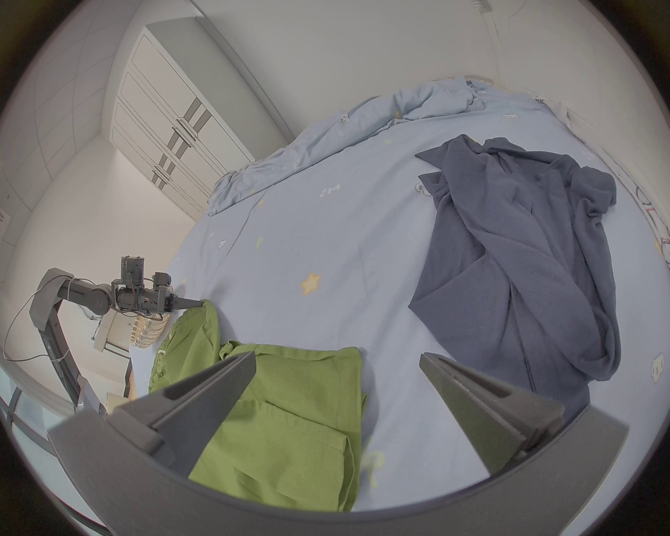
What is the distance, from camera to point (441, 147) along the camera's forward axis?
294 millimetres

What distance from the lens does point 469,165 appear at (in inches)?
7.81

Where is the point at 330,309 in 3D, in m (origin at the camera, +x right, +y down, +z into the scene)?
(-0.005, 0.051, 0.220)

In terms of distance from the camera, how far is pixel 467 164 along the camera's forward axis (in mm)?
200

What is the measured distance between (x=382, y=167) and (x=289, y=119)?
1.472 metres

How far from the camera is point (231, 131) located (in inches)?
37.01

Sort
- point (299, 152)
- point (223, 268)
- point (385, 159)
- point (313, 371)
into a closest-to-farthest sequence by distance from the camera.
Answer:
point (313, 371), point (385, 159), point (223, 268), point (299, 152)

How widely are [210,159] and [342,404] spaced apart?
5.747 feet

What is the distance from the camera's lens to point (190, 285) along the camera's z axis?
510 mm

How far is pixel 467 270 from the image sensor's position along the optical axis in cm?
16.1

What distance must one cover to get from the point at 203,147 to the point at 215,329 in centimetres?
154.3

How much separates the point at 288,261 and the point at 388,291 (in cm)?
18.8

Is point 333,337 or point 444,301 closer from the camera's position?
point 444,301

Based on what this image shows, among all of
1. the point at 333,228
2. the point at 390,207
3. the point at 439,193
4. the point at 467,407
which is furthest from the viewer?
the point at 333,228

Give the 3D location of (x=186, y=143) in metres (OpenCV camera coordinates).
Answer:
(-1.193, -0.999, 1.019)

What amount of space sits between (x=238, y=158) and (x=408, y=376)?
1567 mm

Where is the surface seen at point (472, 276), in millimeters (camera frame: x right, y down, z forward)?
(137, 9, 153)

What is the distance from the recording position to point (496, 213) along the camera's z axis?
5.94 inches

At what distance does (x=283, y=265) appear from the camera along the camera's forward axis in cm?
31.5

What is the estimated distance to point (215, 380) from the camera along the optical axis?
0.181 feet

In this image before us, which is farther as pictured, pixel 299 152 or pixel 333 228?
pixel 299 152

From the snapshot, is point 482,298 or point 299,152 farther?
point 299,152

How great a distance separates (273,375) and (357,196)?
1.037 feet
